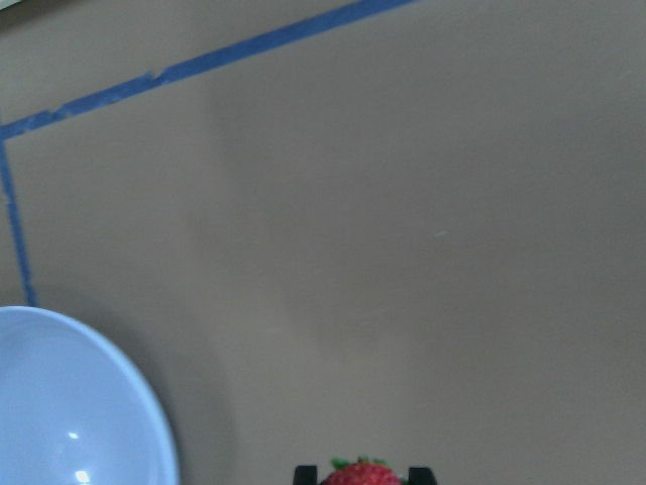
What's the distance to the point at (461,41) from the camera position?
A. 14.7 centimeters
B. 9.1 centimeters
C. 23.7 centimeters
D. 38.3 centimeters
C

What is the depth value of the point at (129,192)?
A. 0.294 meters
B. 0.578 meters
A

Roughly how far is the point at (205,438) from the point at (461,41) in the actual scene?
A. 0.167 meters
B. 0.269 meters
B

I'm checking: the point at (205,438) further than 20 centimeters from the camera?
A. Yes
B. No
A

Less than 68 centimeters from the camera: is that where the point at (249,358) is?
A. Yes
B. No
A

